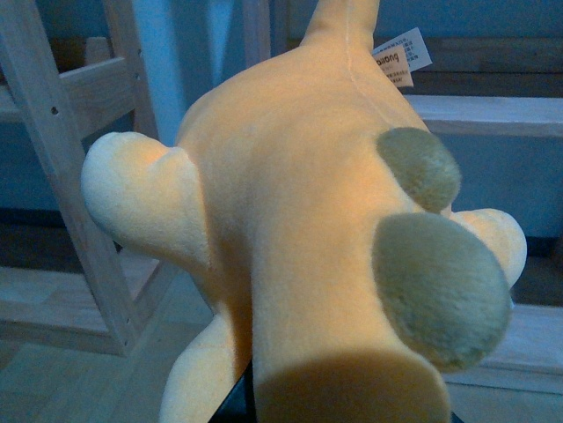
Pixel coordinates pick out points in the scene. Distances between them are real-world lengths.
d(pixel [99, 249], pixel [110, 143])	54.3 cm
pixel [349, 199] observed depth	6.2 cm
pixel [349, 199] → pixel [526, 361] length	76.9 cm
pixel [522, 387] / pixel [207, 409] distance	72.0 cm
